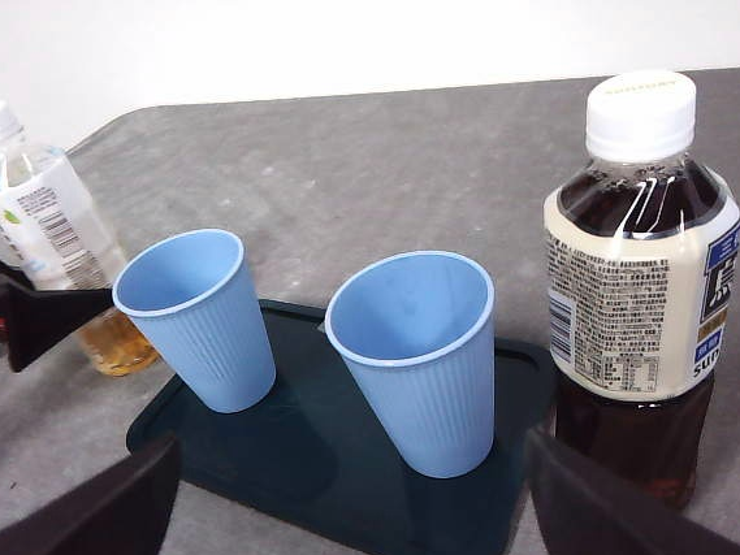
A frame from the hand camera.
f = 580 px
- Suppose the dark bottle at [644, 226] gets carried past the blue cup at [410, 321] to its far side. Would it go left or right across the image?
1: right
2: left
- 2
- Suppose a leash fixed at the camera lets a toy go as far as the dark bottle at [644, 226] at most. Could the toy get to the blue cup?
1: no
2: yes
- 1
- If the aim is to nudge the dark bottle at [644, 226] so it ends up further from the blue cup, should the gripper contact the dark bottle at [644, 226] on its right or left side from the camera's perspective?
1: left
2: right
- 1
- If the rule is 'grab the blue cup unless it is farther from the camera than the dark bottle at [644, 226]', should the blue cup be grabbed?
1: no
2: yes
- 1
